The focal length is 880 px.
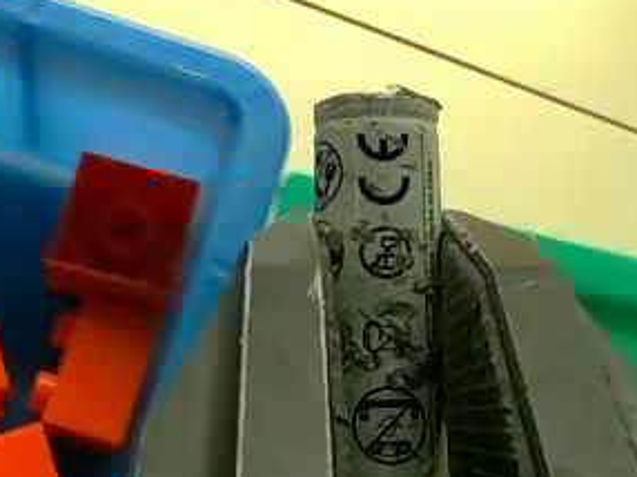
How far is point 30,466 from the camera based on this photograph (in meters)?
0.173

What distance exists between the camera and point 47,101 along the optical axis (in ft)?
0.646

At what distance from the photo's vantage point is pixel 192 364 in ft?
0.229

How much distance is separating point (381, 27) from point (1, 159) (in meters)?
0.134

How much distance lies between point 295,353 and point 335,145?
0.034 m

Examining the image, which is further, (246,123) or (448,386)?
(246,123)

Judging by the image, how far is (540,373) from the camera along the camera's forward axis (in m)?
0.069

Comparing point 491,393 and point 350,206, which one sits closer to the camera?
point 491,393

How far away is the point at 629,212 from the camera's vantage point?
285 millimetres

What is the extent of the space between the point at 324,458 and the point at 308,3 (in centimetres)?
24.3

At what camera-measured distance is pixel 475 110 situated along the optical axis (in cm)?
28.7

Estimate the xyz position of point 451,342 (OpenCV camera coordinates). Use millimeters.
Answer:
(13, 10, 89)

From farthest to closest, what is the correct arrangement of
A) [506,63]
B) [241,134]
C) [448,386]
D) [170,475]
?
[506,63]
[241,134]
[448,386]
[170,475]

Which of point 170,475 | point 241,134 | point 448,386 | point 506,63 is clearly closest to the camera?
point 170,475

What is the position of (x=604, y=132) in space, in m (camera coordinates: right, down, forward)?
(0.094, -0.035, 0.297)

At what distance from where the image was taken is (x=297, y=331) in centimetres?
7.2

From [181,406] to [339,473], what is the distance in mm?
13

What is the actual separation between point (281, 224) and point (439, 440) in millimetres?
28

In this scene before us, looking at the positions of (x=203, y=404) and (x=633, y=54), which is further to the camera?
(x=633, y=54)

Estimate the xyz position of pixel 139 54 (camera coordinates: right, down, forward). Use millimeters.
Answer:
(-37, -38, 176)

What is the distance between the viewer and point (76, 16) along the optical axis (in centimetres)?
17.5

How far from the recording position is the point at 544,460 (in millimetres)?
63

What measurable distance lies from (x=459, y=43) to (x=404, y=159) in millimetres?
212
